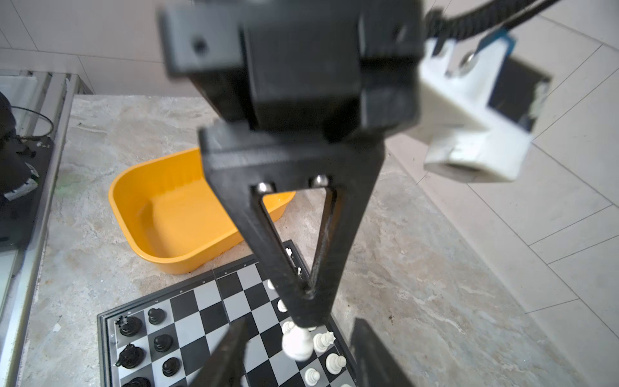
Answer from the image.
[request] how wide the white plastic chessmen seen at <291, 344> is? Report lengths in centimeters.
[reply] Roughly 1.5 centimeters.
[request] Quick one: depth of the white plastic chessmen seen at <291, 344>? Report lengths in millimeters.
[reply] Roughly 109 millimeters.
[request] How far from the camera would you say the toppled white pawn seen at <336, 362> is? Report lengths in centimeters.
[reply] Roughly 26.6 centimeters.
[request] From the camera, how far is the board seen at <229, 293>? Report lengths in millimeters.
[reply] Roughly 288 millimeters.
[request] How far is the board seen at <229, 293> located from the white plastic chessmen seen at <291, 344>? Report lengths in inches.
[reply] Roughly 8.0 inches.
